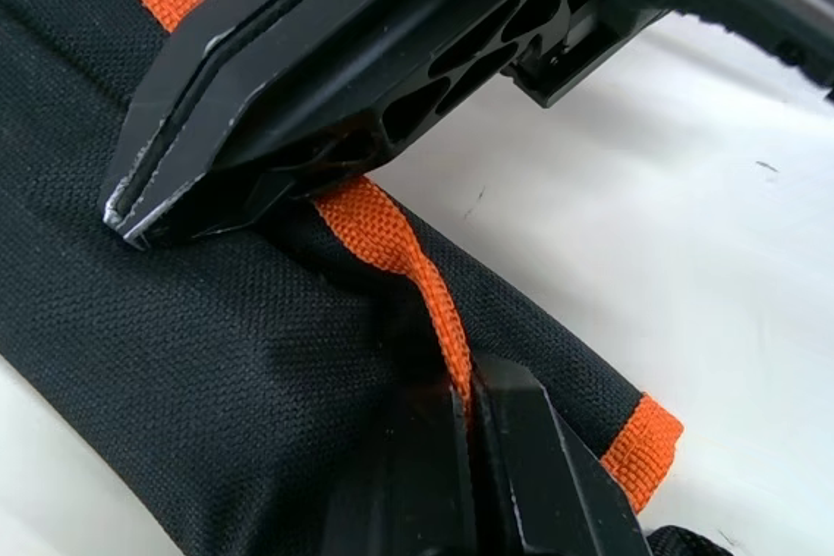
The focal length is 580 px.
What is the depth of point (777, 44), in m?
0.068
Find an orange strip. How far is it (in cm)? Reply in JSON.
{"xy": [638, 459], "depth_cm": 9.4}
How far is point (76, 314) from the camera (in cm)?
8.8
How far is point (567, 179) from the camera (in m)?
0.135
